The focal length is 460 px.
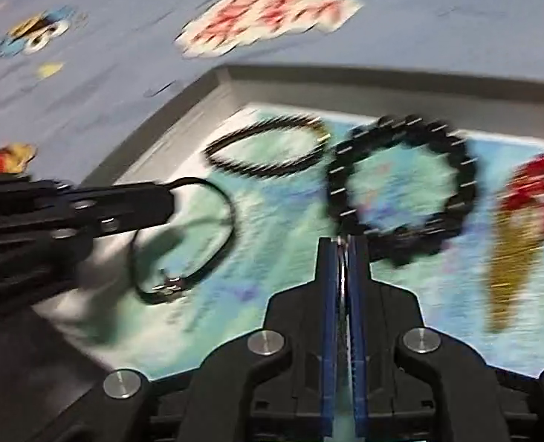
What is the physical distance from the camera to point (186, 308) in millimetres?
193

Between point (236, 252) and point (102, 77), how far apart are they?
0.242 meters

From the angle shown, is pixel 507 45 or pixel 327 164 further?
pixel 507 45

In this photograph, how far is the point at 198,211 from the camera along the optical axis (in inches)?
9.22

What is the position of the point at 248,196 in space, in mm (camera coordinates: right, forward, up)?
(-12, 234, 13)

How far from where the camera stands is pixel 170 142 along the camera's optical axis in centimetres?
26.2

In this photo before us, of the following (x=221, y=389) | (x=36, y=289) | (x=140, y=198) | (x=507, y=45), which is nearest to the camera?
(x=221, y=389)

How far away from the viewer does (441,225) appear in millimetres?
181

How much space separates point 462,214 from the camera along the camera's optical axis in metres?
0.181

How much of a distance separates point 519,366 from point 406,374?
0.285 ft

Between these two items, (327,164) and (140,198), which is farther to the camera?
(327,164)

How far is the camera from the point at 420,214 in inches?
7.72

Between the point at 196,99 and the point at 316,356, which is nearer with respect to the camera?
the point at 316,356

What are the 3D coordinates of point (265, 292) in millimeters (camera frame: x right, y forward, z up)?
(-3, 190, -30)

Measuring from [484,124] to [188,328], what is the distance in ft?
0.572

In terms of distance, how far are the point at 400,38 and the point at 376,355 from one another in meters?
0.281

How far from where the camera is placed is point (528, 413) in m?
0.066

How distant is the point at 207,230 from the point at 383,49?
183mm

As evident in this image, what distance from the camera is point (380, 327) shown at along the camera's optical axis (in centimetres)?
9.1

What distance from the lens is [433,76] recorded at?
8.44 inches

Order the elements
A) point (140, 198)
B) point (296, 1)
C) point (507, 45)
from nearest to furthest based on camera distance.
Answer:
point (140, 198) < point (507, 45) < point (296, 1)

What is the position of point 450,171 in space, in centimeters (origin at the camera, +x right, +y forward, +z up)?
(8.6, 20.9, 2.3)

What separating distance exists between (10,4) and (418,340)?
2.514 ft
